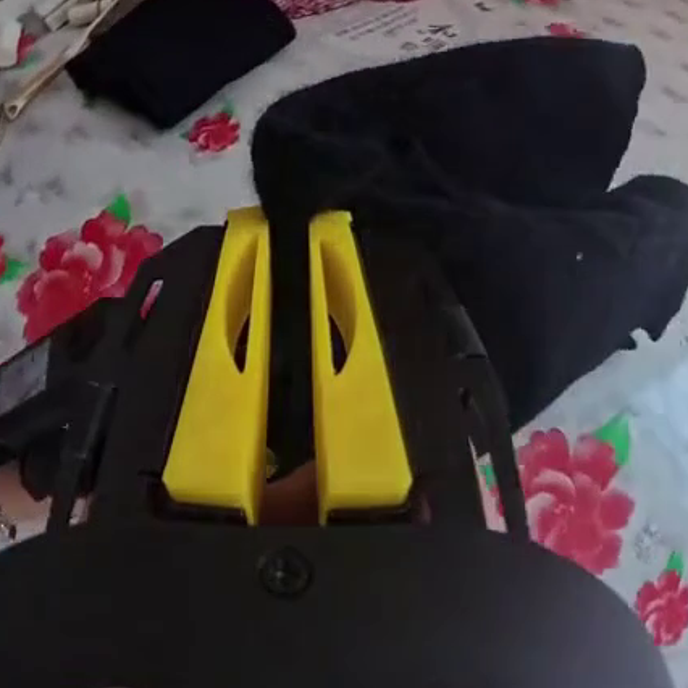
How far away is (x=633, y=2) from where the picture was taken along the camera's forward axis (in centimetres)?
73.3

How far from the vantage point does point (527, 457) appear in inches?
16.07

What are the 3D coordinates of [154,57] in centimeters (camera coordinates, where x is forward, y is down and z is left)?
(52.5, -40.8, 27.2)

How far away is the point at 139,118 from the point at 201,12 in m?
0.22

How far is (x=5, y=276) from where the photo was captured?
1.563 ft

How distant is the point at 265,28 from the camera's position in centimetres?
58.7

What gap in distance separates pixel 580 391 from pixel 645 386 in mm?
80

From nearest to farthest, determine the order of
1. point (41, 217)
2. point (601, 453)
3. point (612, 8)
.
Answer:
1. point (601, 453)
2. point (41, 217)
3. point (612, 8)

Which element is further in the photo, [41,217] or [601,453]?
[41,217]

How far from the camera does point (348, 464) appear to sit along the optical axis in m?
0.07

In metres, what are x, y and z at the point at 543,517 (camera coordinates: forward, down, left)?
(0.391, 0.162, -0.181)

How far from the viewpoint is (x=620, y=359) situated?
1.463 feet

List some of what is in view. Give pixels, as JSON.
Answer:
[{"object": "black long sleeve", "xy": [493, 192]}]

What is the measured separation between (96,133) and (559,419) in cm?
72.0

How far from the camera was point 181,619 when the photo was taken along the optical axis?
4.8 centimetres

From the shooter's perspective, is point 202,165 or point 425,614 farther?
point 202,165

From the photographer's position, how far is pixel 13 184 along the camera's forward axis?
0.54 meters

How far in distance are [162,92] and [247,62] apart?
162 mm
